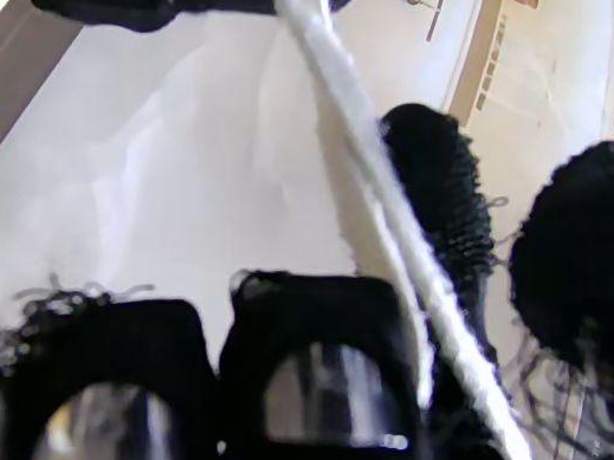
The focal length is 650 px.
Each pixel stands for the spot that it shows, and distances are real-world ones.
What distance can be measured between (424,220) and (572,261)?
0.066ft

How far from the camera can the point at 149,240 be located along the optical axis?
502 millimetres

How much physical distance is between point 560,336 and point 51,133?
1.591 feet

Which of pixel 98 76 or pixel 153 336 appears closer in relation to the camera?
pixel 153 336

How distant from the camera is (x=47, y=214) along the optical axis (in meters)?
0.477

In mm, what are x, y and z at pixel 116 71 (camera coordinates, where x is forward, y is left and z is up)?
(527, 161, 133)

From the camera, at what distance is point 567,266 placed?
0.257 feet

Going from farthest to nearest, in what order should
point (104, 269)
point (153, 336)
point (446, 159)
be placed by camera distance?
point (104, 269)
point (446, 159)
point (153, 336)

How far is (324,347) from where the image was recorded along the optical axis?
0.229ft

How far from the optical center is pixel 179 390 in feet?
0.219

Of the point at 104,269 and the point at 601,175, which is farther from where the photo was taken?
the point at 104,269

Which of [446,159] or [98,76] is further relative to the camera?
[98,76]

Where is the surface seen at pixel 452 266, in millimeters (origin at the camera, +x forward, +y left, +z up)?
(89, -19, -5)

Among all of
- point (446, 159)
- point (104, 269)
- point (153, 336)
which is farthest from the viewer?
point (104, 269)

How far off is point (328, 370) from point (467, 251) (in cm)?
3.1

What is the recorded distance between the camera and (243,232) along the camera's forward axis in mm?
530

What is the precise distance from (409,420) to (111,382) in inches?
1.23

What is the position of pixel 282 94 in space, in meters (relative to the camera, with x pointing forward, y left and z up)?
(0.573, 0.024, 0.119)

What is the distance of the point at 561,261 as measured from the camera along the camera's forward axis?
0.079m

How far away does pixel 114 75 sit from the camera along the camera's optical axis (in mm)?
525

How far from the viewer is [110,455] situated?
60 millimetres

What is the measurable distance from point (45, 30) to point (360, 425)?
0.461 meters

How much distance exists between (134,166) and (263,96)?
131 millimetres
